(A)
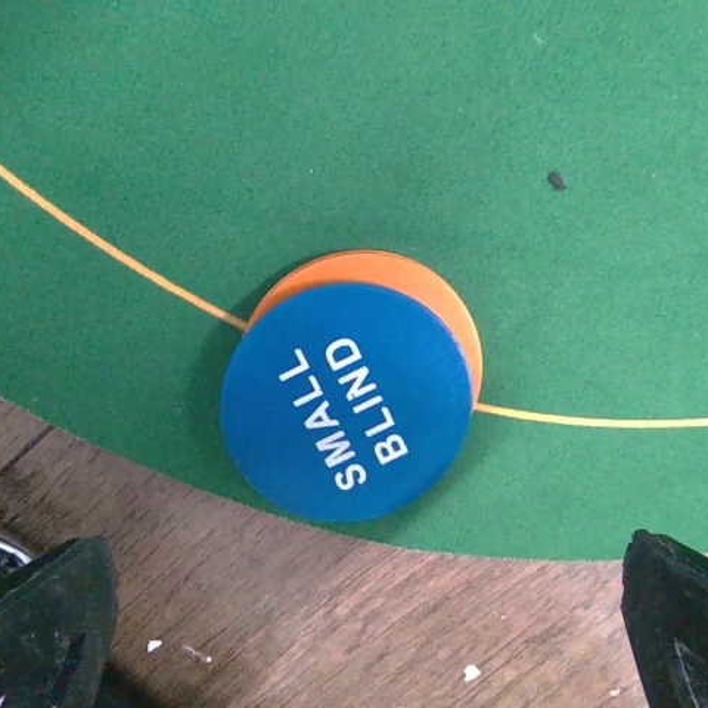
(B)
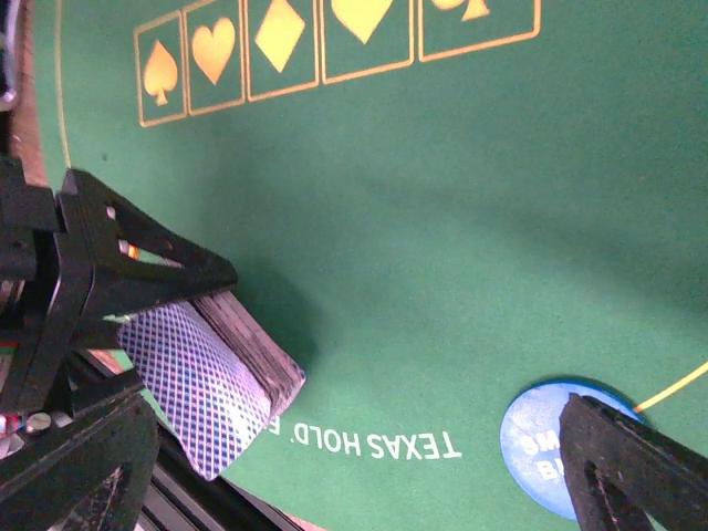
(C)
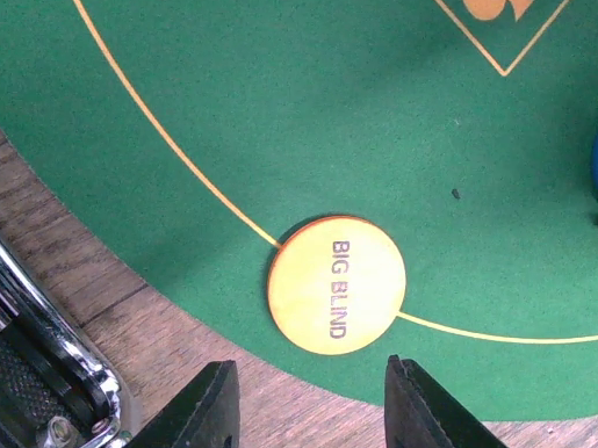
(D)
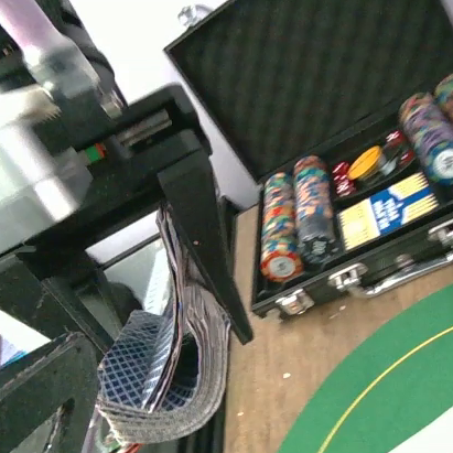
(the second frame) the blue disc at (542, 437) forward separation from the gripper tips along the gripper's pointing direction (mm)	40
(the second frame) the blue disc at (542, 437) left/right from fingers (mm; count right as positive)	+65
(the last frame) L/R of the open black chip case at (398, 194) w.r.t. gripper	right
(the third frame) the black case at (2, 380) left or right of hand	left
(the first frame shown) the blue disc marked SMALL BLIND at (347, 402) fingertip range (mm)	31
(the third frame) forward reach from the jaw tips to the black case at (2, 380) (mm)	14
